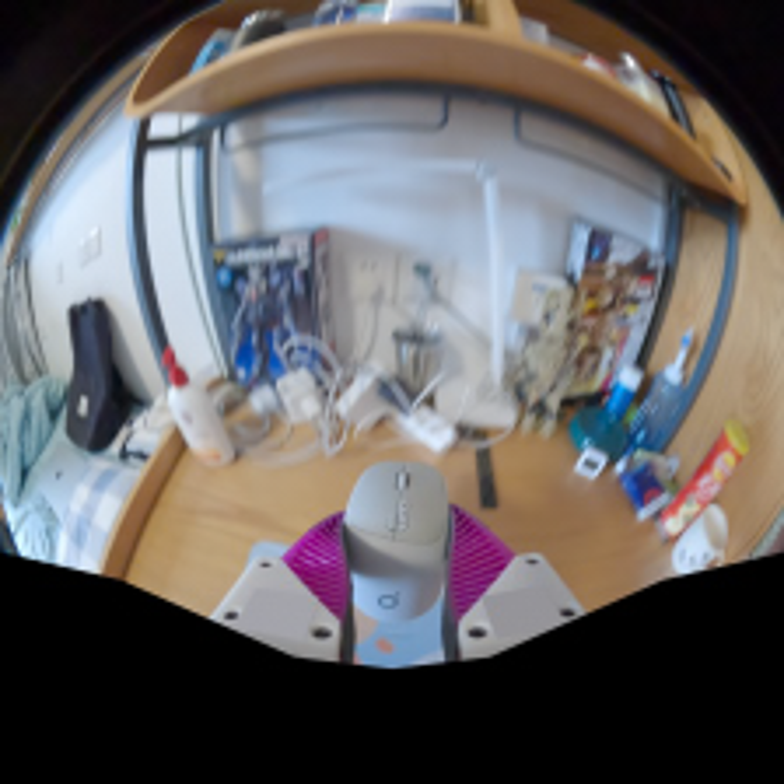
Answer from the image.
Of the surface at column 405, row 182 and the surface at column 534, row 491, the surface at column 405, row 182 is higher.
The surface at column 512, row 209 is 35.0 cm above the work surface.
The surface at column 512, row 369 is 8.1 cm above the work surface.
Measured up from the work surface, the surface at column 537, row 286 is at 23.5 cm.
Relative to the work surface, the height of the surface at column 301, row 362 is 8.0 cm.
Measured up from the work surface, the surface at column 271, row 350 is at 10.1 cm.
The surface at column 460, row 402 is 2.6 cm above the work surface.
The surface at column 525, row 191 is 38.8 cm above the work surface.
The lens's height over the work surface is 35.7 cm.
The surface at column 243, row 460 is 0.0 cm above the work surface.
